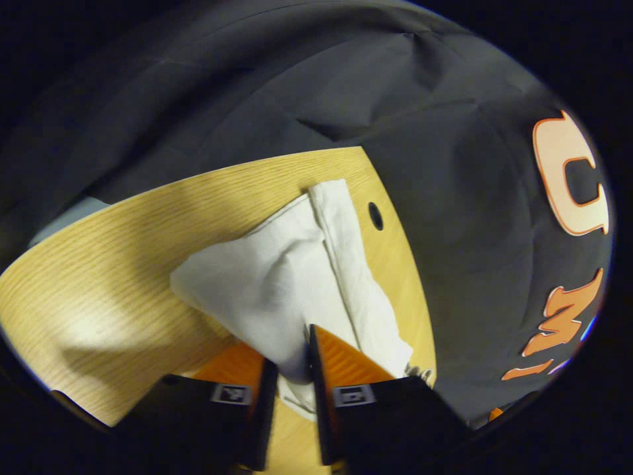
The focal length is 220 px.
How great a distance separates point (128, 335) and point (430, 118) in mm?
526

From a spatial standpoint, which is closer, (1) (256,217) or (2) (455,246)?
(1) (256,217)

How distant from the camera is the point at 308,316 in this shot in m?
0.160

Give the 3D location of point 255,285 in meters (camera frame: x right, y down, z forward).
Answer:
(-0.038, 0.034, 0.125)

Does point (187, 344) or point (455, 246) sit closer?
point (187, 344)

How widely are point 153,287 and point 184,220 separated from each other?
0.171 feet

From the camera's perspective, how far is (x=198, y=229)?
120mm

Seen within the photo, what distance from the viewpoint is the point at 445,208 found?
42.9cm

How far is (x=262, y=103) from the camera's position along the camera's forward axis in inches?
11.14

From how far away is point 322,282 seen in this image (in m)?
0.183

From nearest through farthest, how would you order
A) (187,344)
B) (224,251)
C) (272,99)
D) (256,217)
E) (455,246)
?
(187,344)
(224,251)
(256,217)
(272,99)
(455,246)

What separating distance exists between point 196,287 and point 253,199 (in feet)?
0.313

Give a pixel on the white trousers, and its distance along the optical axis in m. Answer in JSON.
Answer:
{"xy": [283, 277], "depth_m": 0.141}

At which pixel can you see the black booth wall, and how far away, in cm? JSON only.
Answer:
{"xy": [454, 198], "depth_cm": 40.2}

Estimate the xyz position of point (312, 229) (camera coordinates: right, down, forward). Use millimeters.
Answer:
(-3, -8, 197)

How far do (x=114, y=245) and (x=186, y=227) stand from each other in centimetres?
4.9

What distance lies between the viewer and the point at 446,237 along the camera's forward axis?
1.508 ft

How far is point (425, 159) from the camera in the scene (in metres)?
0.390

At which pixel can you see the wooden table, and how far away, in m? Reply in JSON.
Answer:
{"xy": [124, 264], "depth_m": 0.077}

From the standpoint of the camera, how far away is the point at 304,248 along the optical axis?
0.176 metres
